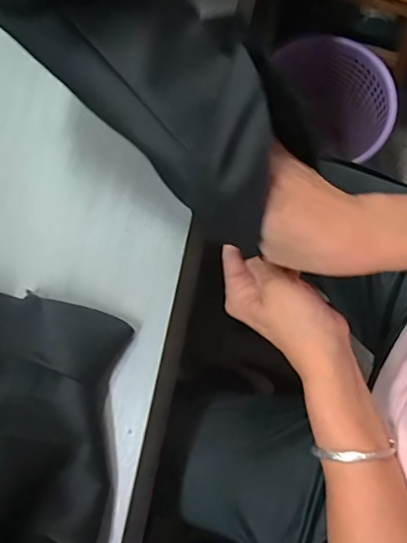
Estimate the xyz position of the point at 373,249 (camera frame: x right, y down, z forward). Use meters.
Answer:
(0.115, -0.015, 0.323)

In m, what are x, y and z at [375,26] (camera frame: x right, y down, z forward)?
(0.401, -0.567, 1.114)

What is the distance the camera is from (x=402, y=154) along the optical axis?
1.180 metres

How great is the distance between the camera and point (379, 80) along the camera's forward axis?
36.73 inches

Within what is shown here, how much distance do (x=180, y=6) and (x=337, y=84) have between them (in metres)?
0.777

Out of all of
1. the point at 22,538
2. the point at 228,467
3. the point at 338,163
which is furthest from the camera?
the point at 338,163

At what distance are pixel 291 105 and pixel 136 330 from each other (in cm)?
22.2

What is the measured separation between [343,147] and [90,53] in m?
0.924

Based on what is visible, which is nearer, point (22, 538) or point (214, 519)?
point (22, 538)

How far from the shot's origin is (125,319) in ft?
1.396

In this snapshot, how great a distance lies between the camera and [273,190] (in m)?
0.316

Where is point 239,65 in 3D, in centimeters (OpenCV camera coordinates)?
(2.2, -12.3, 29.4)

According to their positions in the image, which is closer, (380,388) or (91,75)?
(91,75)

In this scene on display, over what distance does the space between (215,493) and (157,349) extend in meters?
0.176

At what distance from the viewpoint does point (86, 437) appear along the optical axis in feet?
1.291

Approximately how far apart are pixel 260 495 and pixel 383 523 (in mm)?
171

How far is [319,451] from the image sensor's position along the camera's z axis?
0.354m

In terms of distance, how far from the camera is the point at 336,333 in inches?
14.00

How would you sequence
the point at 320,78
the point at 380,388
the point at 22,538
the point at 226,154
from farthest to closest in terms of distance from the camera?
the point at 320,78 → the point at 380,388 → the point at 22,538 → the point at 226,154

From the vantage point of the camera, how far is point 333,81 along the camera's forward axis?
40.68 inches

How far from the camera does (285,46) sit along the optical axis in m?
0.975

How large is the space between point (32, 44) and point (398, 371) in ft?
1.234

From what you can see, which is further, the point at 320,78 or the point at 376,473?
the point at 320,78
